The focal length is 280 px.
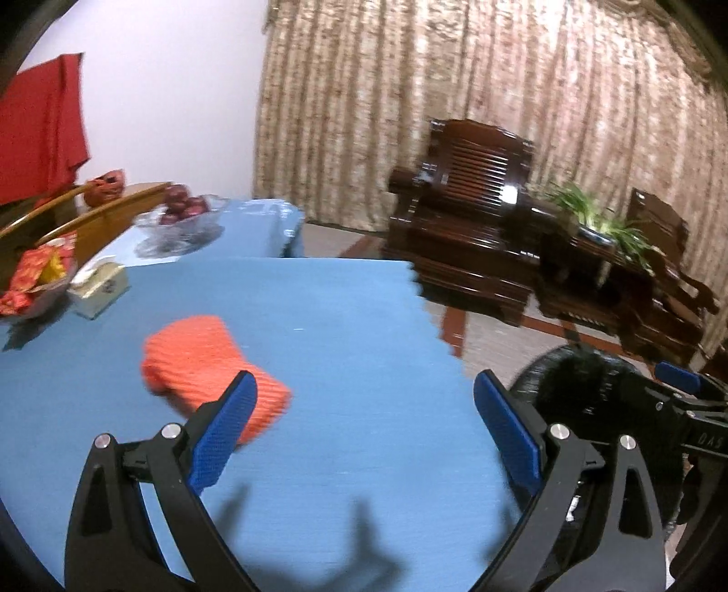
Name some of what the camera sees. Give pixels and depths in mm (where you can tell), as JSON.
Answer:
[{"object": "bin", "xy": [573, 378], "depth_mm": 323}, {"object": "blue tablecloth", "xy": [318, 318], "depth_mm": 401}, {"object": "tissue box", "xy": [98, 291]}]

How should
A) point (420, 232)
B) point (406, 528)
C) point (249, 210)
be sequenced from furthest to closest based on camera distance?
point (420, 232) → point (249, 210) → point (406, 528)

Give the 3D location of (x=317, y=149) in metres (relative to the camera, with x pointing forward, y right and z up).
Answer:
(2.067, -0.403, 1.243)

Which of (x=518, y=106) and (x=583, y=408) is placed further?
(x=518, y=106)

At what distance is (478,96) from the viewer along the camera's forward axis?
1446 mm

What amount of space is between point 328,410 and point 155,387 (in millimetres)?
200

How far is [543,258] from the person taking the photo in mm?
1616

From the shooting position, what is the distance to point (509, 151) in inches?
58.25

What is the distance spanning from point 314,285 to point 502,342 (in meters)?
1.047

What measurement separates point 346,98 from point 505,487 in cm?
240.5

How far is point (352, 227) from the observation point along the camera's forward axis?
2330 millimetres

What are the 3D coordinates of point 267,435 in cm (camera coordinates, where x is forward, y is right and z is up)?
(23.6, -9.6, -13.2)

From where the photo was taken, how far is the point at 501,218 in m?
1.604

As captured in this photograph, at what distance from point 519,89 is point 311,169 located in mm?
1796

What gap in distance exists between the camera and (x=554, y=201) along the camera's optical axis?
1425mm

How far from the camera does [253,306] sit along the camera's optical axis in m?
0.408

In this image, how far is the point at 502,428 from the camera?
8.4cm

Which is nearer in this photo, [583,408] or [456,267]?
[583,408]
